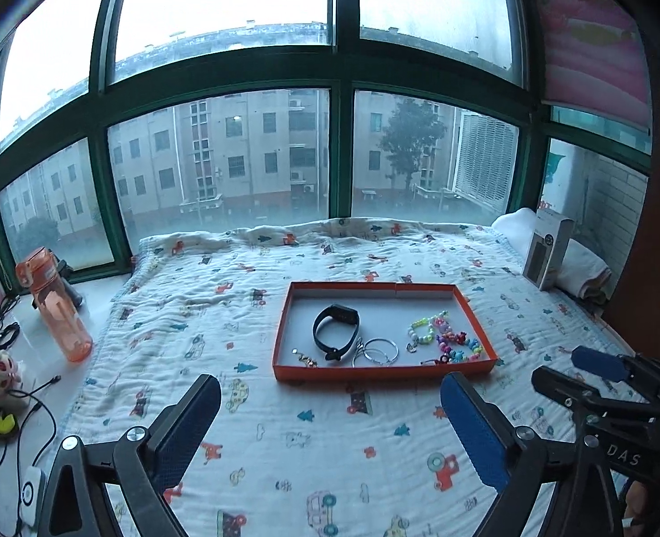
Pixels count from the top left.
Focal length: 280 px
Operator: Pick the farther one: the small gold-coloured charm near x=307, y=359 or the spot at x=275, y=290.
Robot: the spot at x=275, y=290
Operator: Pick the farther one: the spot at x=139, y=226 or the black wristband near x=334, y=331.
Robot: the spot at x=139, y=226
Operator: Pick the farther one: the spot at x=477, y=353 or the quilted white blanket near x=284, y=455.
Robot: the spot at x=477, y=353
Operator: Pick the farther one: the spot at x=243, y=248 or the spot at x=423, y=322.
Robot: the spot at x=243, y=248
